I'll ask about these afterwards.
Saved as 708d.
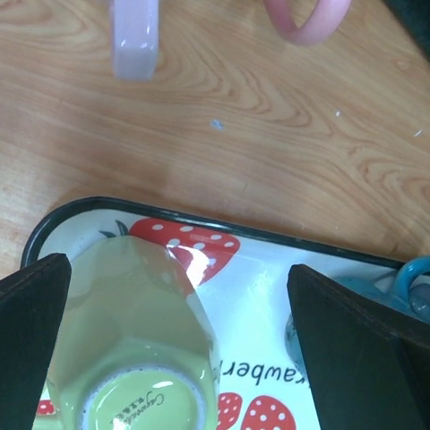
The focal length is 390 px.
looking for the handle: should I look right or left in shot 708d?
Left.
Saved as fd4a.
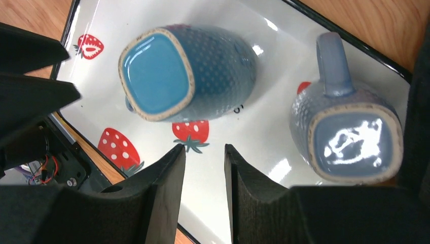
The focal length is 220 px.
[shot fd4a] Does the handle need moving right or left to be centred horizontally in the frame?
Left.
